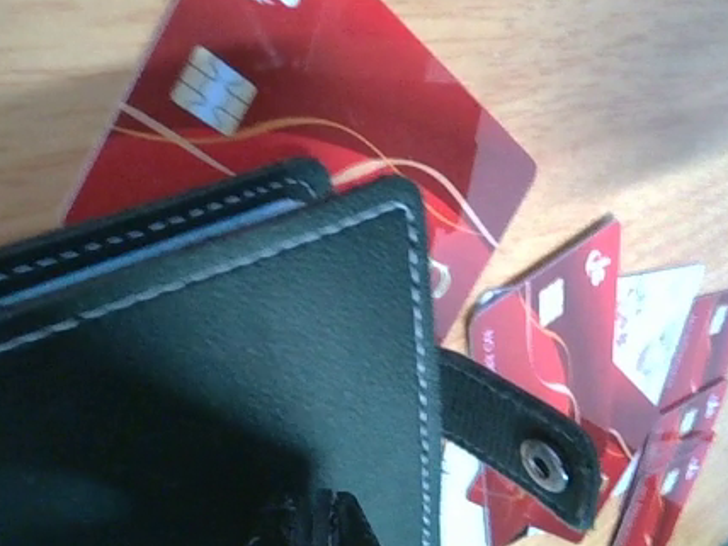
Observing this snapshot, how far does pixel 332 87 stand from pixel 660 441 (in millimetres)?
203

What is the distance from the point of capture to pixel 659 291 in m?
0.20

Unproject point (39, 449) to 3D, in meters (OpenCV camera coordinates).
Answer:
(-0.039, 0.021, 0.075)

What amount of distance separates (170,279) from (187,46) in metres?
0.03

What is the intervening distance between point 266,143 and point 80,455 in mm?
51

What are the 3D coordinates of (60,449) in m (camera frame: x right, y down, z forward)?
(-0.037, 0.021, 0.077)

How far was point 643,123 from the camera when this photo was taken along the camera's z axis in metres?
0.17

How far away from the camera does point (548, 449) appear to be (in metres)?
0.12

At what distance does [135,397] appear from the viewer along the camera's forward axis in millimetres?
80

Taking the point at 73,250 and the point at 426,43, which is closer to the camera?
the point at 73,250

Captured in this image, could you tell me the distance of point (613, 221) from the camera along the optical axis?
0.559ft

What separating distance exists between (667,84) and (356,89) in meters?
0.10

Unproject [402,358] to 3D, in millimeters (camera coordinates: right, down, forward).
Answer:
(6, 13, 102)

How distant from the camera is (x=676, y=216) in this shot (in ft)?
0.64

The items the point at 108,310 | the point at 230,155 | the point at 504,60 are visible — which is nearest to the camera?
the point at 108,310

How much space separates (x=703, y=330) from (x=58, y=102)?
0.22 m

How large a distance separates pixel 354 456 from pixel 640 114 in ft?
0.36

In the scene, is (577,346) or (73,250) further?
(577,346)

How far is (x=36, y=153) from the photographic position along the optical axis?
0.08 meters

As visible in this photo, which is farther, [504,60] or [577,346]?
[577,346]

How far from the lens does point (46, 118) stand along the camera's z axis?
0.08m

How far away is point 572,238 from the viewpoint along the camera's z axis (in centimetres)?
16.3

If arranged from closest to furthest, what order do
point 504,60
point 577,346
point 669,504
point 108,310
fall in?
point 108,310 → point 504,60 → point 577,346 → point 669,504
